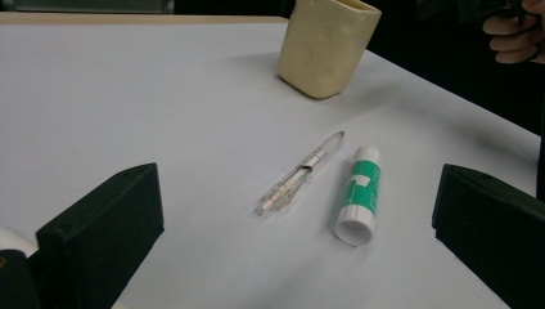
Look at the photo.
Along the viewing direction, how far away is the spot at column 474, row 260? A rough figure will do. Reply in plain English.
It's about 7 cm away.

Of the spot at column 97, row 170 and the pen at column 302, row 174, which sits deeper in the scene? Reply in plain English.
I think the pen at column 302, row 174.

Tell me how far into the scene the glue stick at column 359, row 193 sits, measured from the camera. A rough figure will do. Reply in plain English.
That's 20 cm.

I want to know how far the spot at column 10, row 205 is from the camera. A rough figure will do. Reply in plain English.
The depth is 15 cm.

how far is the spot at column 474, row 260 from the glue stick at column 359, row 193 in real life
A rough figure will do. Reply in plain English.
About 13 cm.

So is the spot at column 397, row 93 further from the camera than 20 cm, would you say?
Yep.

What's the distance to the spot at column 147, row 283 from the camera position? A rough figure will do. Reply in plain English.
Estimated at 14 cm.

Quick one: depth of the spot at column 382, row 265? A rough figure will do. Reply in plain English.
Approximately 19 cm.

